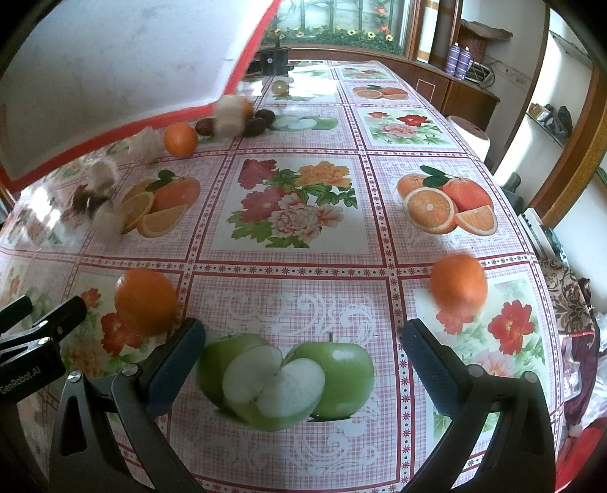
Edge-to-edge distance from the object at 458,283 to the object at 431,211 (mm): 30
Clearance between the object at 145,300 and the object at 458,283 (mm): 133
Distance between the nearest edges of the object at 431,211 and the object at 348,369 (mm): 87
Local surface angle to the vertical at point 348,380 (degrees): 88
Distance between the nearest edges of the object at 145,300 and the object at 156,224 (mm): 46
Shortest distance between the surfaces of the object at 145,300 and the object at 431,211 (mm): 149
